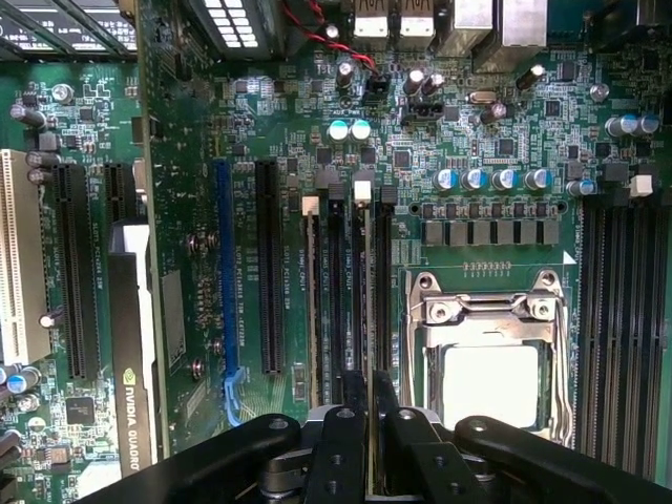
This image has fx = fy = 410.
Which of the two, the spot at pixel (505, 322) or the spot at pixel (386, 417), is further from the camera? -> the spot at pixel (505, 322)
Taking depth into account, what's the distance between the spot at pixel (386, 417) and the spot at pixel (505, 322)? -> approximately 0.093 m
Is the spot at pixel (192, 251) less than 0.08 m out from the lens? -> no
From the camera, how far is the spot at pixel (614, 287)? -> approximately 0.185 m
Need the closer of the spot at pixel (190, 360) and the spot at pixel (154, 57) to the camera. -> the spot at pixel (154, 57)
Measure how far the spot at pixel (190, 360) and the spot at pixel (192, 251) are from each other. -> approximately 0.035 m
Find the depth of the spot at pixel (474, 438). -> approximately 0.097 m
